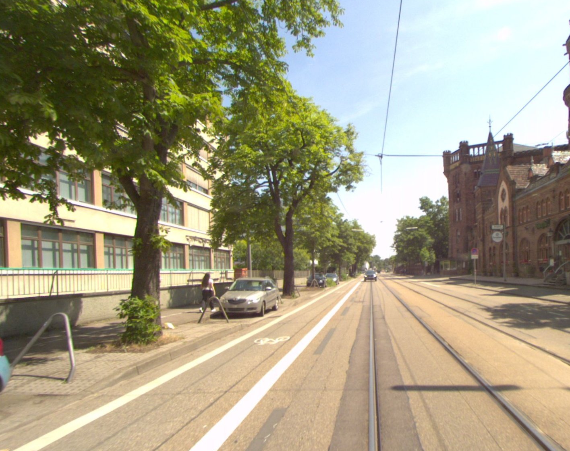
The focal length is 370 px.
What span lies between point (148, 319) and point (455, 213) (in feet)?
214

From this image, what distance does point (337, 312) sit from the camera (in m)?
14.6

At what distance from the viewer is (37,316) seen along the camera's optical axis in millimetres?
11310

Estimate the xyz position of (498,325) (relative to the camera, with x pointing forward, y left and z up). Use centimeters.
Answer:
(913, -606, -276)

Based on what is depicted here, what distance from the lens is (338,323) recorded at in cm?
1130

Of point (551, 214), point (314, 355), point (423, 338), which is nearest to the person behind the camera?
point (314, 355)

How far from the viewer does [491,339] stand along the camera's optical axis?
24.2 feet

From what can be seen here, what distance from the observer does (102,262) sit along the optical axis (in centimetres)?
2793

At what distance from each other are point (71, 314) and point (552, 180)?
31810mm

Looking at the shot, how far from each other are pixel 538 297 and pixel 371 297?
9558mm

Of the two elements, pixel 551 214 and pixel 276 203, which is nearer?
pixel 276 203

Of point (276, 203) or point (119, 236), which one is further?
point (119, 236)

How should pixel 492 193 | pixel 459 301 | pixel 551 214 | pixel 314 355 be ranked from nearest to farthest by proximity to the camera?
pixel 314 355, pixel 459 301, pixel 551 214, pixel 492 193

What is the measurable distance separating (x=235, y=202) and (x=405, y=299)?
33.9 feet

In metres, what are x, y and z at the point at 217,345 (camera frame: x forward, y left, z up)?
(9.62, 1.60, -3.04)

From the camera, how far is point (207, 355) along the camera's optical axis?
8553 mm

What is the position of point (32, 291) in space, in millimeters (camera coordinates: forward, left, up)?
(22681, 12806, -3701)

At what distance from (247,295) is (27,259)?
14960 mm

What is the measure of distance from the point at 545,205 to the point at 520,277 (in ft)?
24.5

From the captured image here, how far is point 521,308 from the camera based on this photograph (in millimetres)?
12448

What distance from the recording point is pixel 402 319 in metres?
11.4

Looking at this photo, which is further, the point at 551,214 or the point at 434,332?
the point at 551,214

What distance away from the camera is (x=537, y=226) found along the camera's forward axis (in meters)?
28.6
